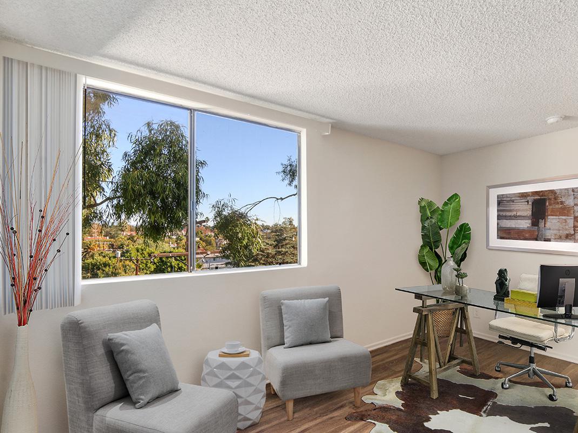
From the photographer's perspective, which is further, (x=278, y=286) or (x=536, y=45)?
(x=278, y=286)

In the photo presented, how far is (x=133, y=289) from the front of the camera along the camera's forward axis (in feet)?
9.13

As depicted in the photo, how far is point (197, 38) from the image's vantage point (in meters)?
2.26

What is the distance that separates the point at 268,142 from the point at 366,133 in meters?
1.32

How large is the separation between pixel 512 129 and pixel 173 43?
3.69 metres

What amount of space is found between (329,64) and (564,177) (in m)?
3.24

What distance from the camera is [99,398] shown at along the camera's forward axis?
211cm

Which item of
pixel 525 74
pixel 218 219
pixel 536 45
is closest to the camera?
pixel 536 45

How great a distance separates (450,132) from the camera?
427cm

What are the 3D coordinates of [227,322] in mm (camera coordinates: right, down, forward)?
(-529, 917, 3234)

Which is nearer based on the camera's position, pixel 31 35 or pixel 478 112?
pixel 31 35

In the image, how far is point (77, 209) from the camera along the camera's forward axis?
8.27 feet

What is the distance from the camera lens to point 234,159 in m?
3.52

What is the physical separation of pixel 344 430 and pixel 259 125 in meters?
2.73

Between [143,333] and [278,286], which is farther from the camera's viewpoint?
[278,286]

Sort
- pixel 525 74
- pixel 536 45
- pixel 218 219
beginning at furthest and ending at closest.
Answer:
1. pixel 218 219
2. pixel 525 74
3. pixel 536 45

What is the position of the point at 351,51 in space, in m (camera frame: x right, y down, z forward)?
(0.40, -1.06, 2.39)

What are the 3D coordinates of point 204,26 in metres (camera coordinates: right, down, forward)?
(-0.48, -1.08, 2.12)

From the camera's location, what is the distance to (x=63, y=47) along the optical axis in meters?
2.41

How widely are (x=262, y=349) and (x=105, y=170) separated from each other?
1909 millimetres

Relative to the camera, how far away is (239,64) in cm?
263

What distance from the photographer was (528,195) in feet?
14.5

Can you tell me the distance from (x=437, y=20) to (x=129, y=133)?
2.30 m
